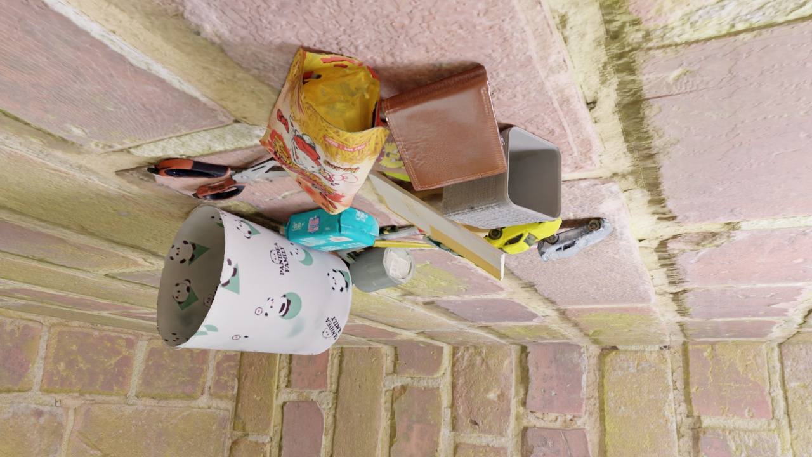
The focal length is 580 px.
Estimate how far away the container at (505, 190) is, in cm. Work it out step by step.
Edges: (442, 189), (561, 189)
True size ≈ 13.7 cm
Size in pixels = 561 - 442 = 119 px
Distance = focal length · true size / size in pixels = 580 · 13.7 / 119 = 66.8 cm
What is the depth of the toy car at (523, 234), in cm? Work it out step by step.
Edges: (484, 238), (560, 224)
True size ≈ 10.0 cm
Size in pixels = √((560 - 484)² + (238 - 224)²) = 77 px
Distance = focal length · true size / size in pixels = 580 · 10.0 / 77 = 75.3 cm
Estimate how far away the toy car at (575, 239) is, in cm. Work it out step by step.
Edges: (539, 254), (611, 225)
True size ≈ 12.4 cm
Size in pixels = √((611 - 539)² + (254 - 225)²) = 78 px
Distance = focal length · true size / size in pixels = 580 · 12.4 / 78 = 92.2 cm
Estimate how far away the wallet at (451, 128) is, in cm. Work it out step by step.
Edges: (398, 150), (495, 118)
True size ≈ 10.0 cm
Size in pixels = √((495 - 398)² + (150 - 118)²) = 102 px
Distance = focal length · true size / size in pixels = 580 · 10.0 / 102 = 56.9 cm
